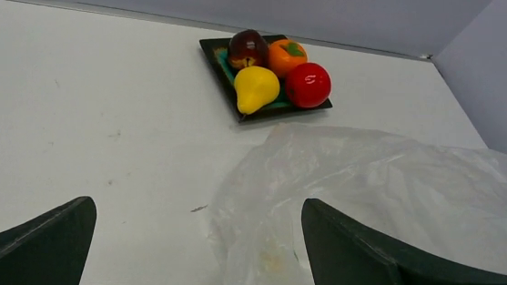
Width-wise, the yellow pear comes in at 7 centimetres.
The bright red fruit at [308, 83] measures 8 centimetres across.
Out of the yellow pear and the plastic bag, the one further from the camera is the plastic bag.
